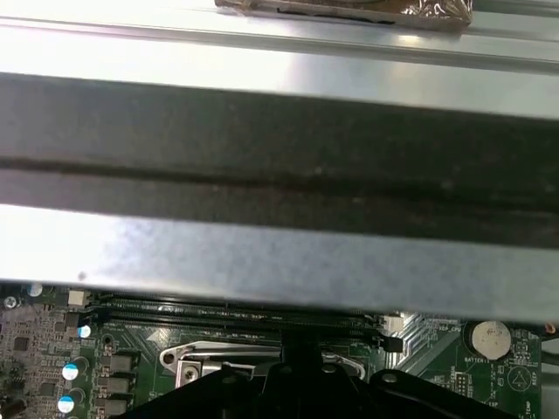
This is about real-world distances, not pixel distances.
Measured point to point, the spot at pixel <500, 335> and the spot at pixel <409, 72> are 159 millimeters apart.
Measured in 3D, the distance from the spot at pixel <450, 68> to the spot at pixel <410, 258> is 232 millimeters.
From where the picture was taken, the spot at pixel <43, 47> is about 211 millimeters away.
The vector from the spot at pixel <91, 394> to the spot at pixel <43, 47> has a length of 203 millimeters.
